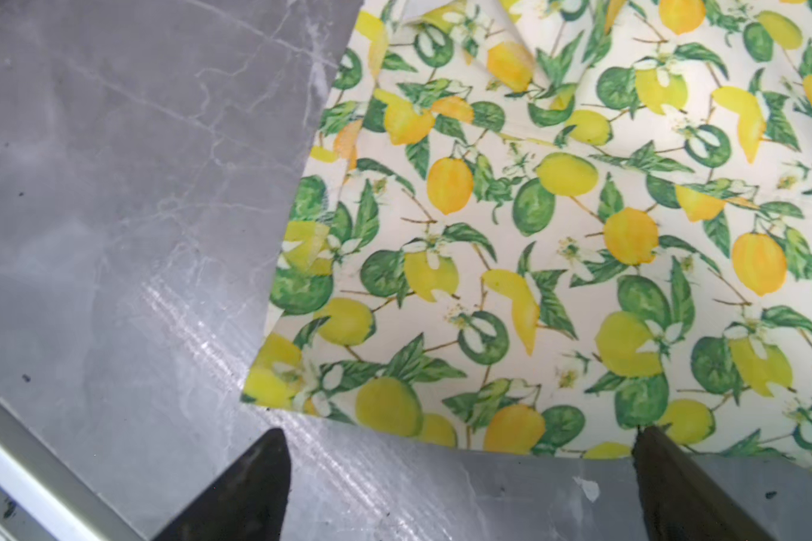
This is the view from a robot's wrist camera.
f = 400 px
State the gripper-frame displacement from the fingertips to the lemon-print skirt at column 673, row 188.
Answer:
Right: 8.9 cm, up: 2.2 cm, forward: 9.9 cm
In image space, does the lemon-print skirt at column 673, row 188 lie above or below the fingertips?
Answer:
Above
